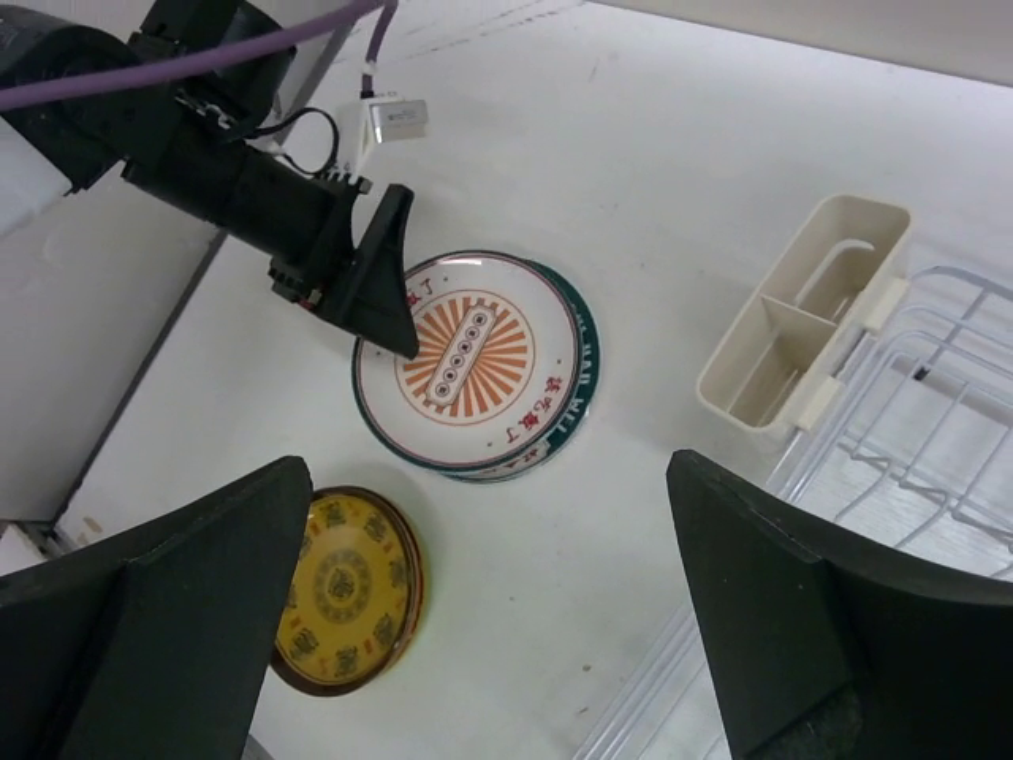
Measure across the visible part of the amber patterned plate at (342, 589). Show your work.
Physical span ≈ 14.3 cm
Opposite edges: (330, 694), (381, 498)
Span in the image = √((381 − 330)² + (694 − 498)²) = 203 px
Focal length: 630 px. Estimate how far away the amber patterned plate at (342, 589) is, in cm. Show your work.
Depth = focal length × physical span ÷ span in the image = 630 × 14.3 ÷ 203 = 44.4 cm
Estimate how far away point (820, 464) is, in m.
0.392
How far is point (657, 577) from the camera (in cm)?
41.7
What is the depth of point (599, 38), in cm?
53.7
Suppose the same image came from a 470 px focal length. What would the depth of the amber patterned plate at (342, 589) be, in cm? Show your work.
Depth = focal length × physical span ÷ span in the image = 470 × 14.3 ÷ 203 = 33.1 cm
